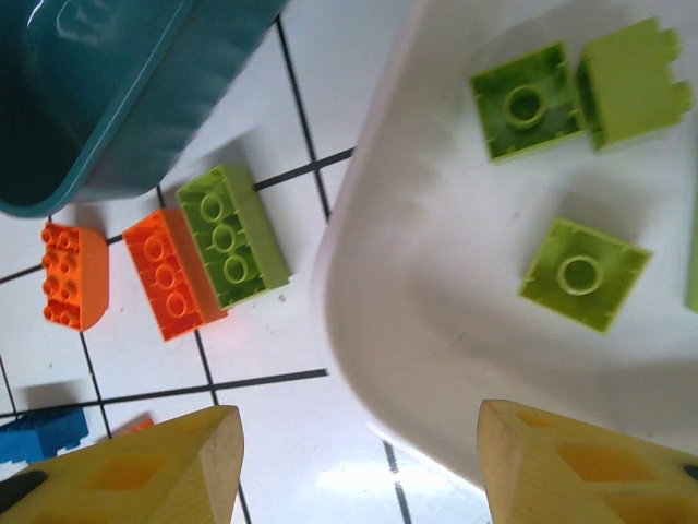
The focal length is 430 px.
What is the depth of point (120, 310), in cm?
27.0
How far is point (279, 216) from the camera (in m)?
0.217
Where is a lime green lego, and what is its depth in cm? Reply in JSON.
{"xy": [229, 224], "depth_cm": 20.6}
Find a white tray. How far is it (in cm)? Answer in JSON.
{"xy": [437, 229], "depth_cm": 18.7}
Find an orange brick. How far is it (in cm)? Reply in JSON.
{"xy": [160, 245], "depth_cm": 22.2}
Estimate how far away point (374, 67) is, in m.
0.189
